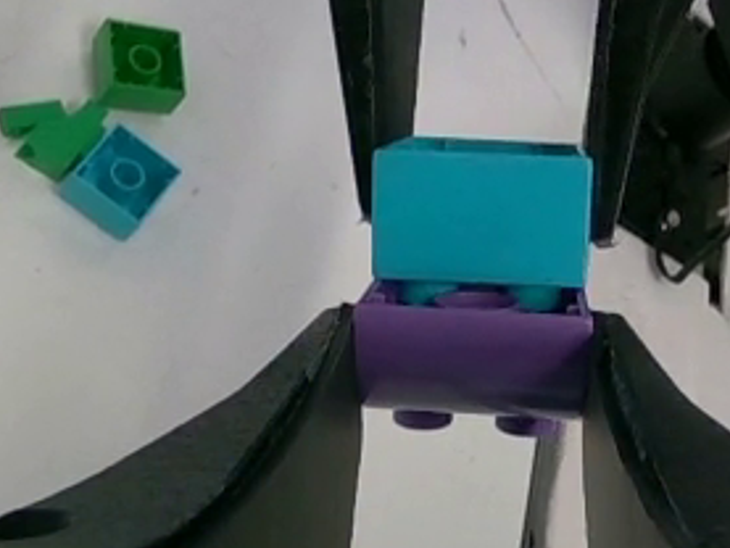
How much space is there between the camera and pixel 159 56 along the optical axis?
0.453 metres

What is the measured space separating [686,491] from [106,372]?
0.350 metres

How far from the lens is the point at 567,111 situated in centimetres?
59.8

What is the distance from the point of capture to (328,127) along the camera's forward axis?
19.78 inches

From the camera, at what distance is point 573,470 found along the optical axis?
0.511 meters

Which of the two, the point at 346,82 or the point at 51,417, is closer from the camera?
the point at 346,82

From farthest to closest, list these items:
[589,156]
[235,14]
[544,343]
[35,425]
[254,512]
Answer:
1. [235,14]
2. [35,425]
3. [589,156]
4. [544,343]
5. [254,512]

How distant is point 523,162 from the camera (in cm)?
14.5

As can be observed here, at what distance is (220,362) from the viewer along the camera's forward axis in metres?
0.434

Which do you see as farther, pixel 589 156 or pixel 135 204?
pixel 135 204

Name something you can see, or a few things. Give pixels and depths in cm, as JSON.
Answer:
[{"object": "purple brick", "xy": [475, 354], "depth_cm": 13.7}]

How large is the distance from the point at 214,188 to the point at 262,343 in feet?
0.234

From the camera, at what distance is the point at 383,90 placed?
16.0cm

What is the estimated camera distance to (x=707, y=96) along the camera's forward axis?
57.4 centimetres

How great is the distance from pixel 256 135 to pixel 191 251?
0.069 m

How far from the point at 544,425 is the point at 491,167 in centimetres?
3.7

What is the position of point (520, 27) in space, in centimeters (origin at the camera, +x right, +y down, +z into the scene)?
(9.3, -14.7, 60.1)

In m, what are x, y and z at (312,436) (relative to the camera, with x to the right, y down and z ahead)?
(-0.005, 0.017, 0.109)
